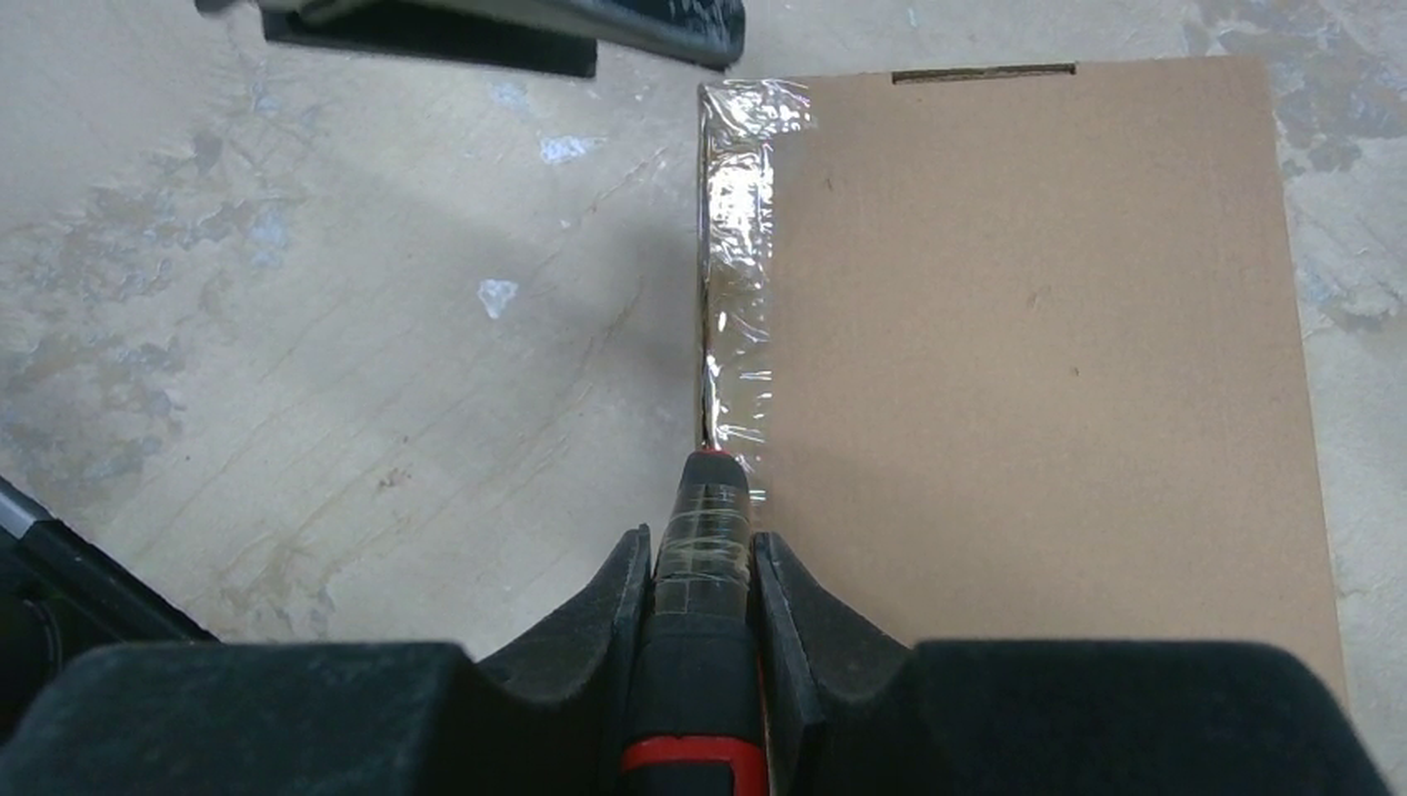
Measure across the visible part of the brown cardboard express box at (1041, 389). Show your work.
True span ~ 18.3 cm
Opposite edges: (701, 408), (1304, 375)
Span in pixels = sqrt((1304 - 701)**2 + (408 - 375)**2) = 604 px
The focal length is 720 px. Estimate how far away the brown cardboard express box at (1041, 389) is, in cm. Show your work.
Distance from the camera = focal length * true span / span in pixels = 720 * 18.3 / 604 = 21.8 cm
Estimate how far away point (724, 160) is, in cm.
23.7
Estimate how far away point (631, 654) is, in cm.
9.9
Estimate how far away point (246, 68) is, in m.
0.326
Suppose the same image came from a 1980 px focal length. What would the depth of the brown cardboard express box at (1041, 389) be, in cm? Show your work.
Distance from the camera = focal length * true span / span in pixels = 1980 * 18.3 / 604 = 60.0 cm
